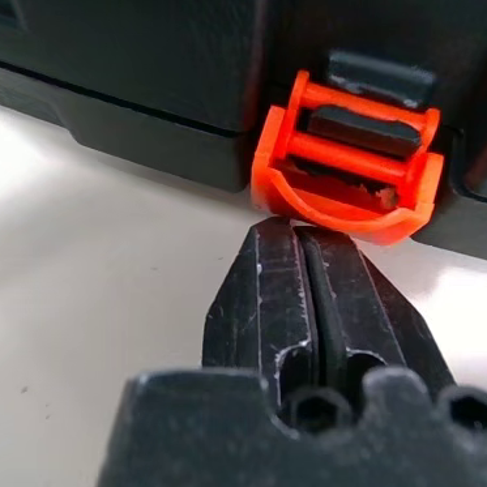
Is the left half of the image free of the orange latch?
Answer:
yes
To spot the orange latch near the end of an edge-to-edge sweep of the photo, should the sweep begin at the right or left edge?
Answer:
left
